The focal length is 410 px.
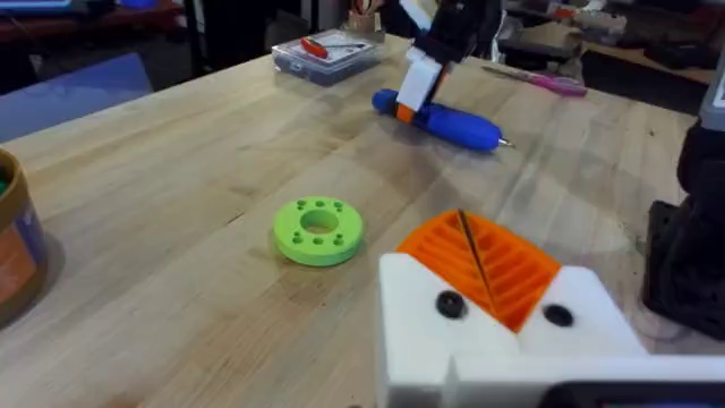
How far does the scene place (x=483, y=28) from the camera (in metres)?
0.545

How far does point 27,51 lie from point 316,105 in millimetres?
1154

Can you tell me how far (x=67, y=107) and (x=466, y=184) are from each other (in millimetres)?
1402

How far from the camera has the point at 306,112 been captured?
64.1 centimetres

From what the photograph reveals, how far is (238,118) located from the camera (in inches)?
23.77

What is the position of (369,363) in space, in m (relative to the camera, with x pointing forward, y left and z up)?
(0.314, -0.008, -0.118)

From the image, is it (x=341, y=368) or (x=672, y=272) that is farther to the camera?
(x=672, y=272)

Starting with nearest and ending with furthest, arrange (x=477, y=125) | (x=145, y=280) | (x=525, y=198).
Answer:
(x=145, y=280), (x=525, y=198), (x=477, y=125)

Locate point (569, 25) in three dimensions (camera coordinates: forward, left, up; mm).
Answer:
(1763, -898, 781)

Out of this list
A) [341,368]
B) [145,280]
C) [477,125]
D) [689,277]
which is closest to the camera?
[341,368]

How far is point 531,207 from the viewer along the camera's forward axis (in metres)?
0.495

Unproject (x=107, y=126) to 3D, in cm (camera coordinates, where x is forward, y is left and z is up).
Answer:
(55.2, 33.8, 10.9)

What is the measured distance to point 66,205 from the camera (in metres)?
0.421

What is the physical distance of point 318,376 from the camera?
301mm

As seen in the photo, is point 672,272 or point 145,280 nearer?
point 145,280

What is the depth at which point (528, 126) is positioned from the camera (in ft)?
2.212

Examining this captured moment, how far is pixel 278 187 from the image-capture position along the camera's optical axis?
47.9cm

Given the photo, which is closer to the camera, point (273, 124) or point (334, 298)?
point (334, 298)

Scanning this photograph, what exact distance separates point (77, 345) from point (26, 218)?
0.328 feet

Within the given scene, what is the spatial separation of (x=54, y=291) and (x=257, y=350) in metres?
0.179

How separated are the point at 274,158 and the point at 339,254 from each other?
20.3 cm

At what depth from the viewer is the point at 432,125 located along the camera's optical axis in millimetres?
598

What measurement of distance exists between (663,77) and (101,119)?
6.264ft
